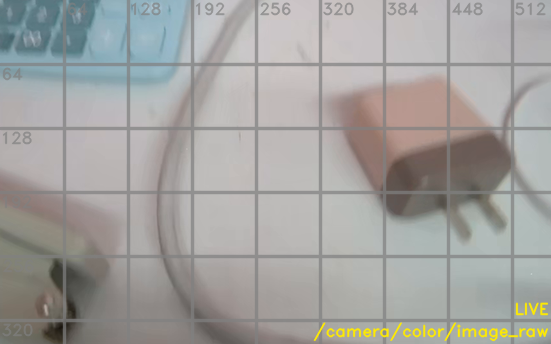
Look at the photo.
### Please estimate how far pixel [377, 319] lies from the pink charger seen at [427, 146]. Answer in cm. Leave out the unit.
6.2

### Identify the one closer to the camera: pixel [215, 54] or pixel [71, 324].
pixel [71, 324]

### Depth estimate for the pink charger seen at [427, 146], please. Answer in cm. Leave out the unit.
18.0

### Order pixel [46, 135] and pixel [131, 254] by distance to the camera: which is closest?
pixel [131, 254]

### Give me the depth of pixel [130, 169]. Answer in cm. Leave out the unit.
18.7

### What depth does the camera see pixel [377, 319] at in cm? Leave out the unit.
16.7

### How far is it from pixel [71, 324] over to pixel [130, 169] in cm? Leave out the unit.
6.7

